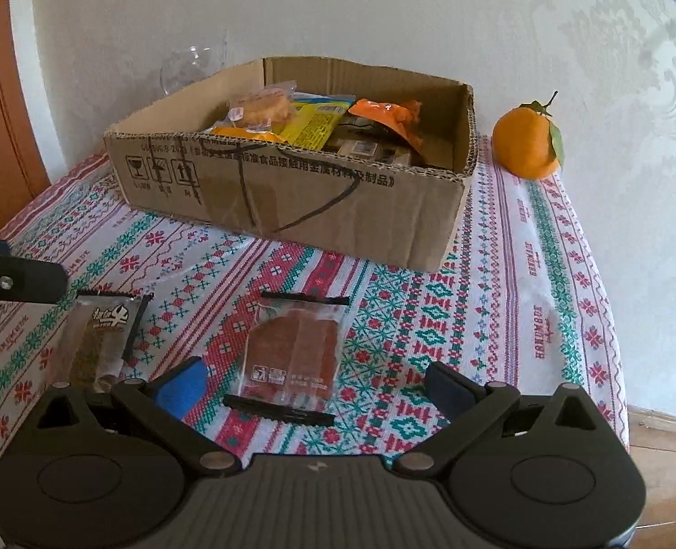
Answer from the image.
### Is the camera closer to the red snack packet near (293, 352) than to the box near (293, 201)?
A: Yes
B: No
A: Yes

### Is the camera closer to the spot at (77, 91) than to the spot at (320, 307)?
A: Yes
B: No
B: No

### Is the camera closer to the spot at (367, 218) than to the spot at (553, 237)?
A: No
B: Yes
B: Yes

### Is the camera closer to the spot at (575, 366) than to the spot at (126, 279)?
A: No
B: Yes
B: Yes

### Please report the distance between the lens and the spot at (469, 117).
A: 31.7 centimetres
B: 11.0 centimetres
C: 22.3 centimetres
D: 15.7 centimetres
C: 22.3 centimetres

### distance the red snack packet near (293, 352) and the box near (293, 201)
A: 5.6 centimetres
B: 8.0 centimetres
B: 8.0 centimetres

